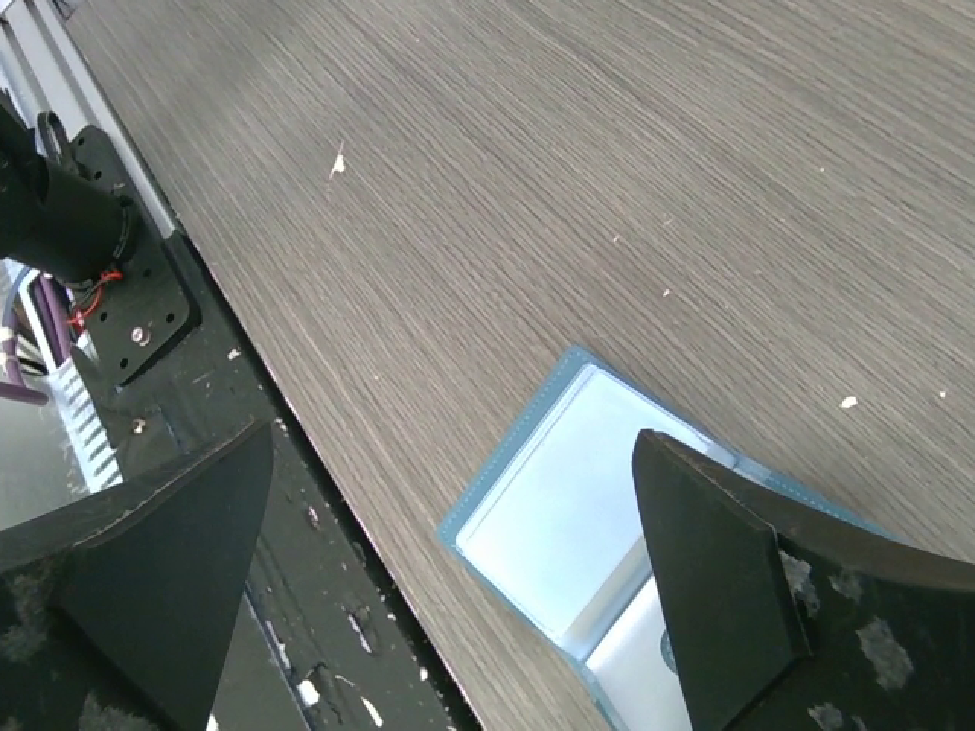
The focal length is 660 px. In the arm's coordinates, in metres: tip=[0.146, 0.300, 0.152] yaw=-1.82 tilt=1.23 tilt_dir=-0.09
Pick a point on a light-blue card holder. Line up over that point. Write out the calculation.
Light-blue card holder: at (543, 532)
Going straight down, the gripper lands at: (579, 502)
Gap right in the image ≈ -0.016 m
Gap up in the image ≈ -0.010 m
Image right, in the arm's axes = (cos(yaw), sin(yaw)) = (cos(-1.82), sin(-1.82)) = (-0.247, -0.969)
Image up, in the arm's axes = (-sin(yaw), cos(yaw)) = (0.969, -0.247)
Move = gap right × image right + gap up × image up = -0.016 × (-0.247, -0.969) + (-0.010) × (0.969, -0.247) = (-0.006, 0.018) m
New position = tip + move = (0.146, 0.300) + (-0.006, 0.018) = (0.140, 0.318) m
Distance to move = √((-0.006)² + 0.018²) = 0.019 m
Already lined up (within 0.02 m)? 0.019 < 0.02, so yes
